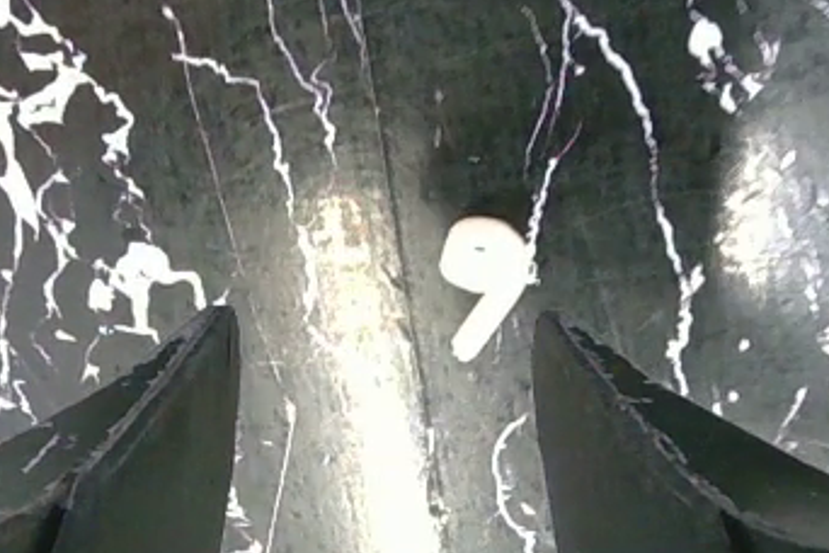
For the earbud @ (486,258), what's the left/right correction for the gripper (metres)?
Right by 0.022 metres.
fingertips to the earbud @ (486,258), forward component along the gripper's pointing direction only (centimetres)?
~3.7 centimetres.
